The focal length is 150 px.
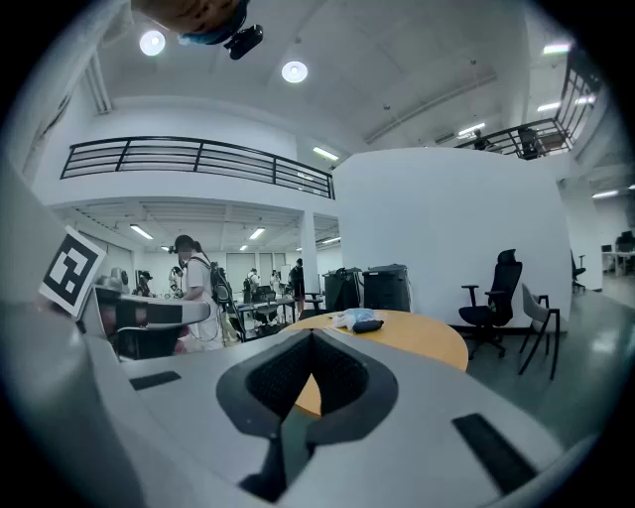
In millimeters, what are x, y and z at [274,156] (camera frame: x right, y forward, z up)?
(-900, 2841, 2130)

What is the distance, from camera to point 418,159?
6.398ft

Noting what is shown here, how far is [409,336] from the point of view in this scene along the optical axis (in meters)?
0.630

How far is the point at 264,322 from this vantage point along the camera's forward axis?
272.3 cm

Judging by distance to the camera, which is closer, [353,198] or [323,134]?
[353,198]

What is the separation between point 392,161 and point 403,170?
0.305 m

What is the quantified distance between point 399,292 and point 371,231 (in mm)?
1361

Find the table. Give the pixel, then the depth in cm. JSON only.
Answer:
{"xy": [426, 341], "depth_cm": 54.7}

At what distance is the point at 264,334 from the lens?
243.4 cm

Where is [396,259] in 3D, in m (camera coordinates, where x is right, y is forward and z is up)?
(1.358, 2.353, -0.082)

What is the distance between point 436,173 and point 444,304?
1.959 meters

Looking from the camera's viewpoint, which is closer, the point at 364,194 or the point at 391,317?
the point at 391,317

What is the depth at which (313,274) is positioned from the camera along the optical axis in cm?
295.4

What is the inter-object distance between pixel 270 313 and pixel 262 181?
99.04 inches

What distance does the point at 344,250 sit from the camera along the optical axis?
3343 mm

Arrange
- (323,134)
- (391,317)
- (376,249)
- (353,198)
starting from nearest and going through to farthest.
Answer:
(391,317)
(376,249)
(353,198)
(323,134)

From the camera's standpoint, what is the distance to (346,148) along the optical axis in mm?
4424

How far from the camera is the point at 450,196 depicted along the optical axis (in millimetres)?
1639
